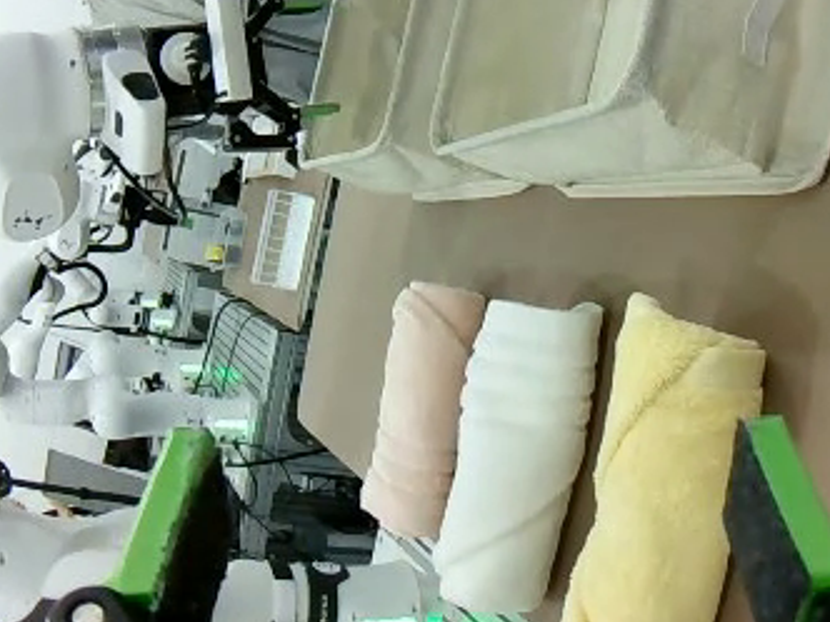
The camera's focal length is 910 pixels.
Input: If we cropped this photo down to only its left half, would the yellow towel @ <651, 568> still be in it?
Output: No.
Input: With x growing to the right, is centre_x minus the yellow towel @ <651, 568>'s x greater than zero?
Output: No.
